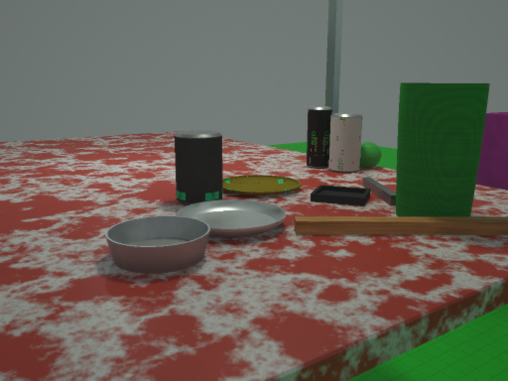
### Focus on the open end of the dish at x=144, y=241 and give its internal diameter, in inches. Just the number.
4

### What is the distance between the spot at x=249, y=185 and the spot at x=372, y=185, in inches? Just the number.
9

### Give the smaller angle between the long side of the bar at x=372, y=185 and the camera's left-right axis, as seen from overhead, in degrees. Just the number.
86

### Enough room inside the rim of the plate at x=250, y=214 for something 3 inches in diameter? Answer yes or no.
yes

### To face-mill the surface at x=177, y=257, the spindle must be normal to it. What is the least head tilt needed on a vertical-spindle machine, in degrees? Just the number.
77

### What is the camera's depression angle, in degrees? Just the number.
13

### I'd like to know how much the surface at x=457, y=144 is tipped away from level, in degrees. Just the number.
88

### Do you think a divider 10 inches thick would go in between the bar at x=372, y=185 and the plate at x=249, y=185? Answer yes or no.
no

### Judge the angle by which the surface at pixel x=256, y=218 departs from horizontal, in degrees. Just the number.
0

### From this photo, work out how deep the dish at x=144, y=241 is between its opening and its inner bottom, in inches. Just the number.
1

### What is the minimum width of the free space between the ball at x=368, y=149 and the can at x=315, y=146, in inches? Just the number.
2

